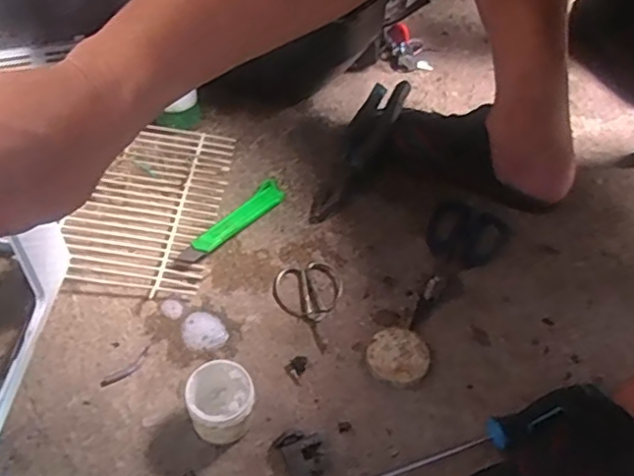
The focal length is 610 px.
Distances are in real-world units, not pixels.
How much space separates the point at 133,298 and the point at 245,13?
37.5 cm

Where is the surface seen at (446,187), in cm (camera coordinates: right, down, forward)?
(15.2, -5.9, 71.6)

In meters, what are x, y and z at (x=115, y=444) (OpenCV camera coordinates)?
(-0.170, 0.173, 0.513)

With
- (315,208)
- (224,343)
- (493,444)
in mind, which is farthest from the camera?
(315,208)

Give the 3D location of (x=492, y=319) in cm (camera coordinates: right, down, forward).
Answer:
(17.7, 8.1, 61.2)

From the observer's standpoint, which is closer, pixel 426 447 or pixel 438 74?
pixel 426 447

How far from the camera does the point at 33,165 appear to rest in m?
0.26

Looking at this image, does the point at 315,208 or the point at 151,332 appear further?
the point at 315,208

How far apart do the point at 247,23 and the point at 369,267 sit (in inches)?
14.70

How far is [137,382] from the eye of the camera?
1.807ft

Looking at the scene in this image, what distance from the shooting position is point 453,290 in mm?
628

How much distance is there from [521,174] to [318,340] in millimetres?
279

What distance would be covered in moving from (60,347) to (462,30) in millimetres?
736

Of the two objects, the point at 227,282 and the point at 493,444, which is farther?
the point at 227,282

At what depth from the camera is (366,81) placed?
85.7 centimetres

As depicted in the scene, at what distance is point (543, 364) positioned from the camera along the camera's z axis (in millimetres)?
581

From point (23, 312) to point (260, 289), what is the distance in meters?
0.22

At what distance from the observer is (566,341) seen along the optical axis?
59.7 cm

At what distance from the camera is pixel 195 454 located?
0.51 metres

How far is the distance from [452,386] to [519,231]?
0.718 feet

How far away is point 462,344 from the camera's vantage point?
0.59 m

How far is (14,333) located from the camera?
52.4 cm

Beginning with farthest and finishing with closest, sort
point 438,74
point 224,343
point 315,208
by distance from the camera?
point 438,74 > point 315,208 > point 224,343
